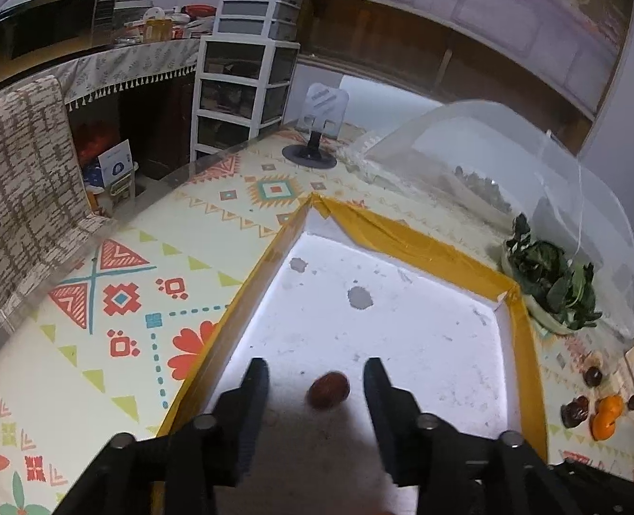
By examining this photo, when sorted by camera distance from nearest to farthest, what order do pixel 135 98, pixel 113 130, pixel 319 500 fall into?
1. pixel 319 500
2. pixel 113 130
3. pixel 135 98

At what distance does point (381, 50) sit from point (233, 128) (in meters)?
0.855

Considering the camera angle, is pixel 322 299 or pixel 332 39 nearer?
pixel 322 299

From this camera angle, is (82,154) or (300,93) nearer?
(82,154)

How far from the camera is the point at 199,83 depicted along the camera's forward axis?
1.175 m

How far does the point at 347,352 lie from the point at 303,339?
0.033 m

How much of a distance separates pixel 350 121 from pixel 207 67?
2.854 feet

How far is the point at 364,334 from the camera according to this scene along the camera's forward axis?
0.692ft

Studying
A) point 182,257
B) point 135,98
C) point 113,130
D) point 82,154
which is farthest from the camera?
point 135,98

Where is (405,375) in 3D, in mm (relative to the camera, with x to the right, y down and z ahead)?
(65, 84, 192)

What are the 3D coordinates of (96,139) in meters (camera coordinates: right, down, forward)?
(-0.964, -0.557, 0.939)

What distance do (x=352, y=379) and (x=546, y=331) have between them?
0.291 meters

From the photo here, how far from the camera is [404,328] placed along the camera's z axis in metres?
0.224

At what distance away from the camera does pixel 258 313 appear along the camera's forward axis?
0.202 meters

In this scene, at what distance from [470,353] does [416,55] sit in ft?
4.865

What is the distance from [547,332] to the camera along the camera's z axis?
28.0cm

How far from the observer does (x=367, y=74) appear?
1.228 m

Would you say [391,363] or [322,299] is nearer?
[391,363]

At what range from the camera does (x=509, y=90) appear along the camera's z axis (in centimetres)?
103.3

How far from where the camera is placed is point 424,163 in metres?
0.430

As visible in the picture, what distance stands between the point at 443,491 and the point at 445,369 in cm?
17.9

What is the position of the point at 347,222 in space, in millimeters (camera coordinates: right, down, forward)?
(28, -32, 266)

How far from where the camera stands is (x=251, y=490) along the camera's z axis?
115mm
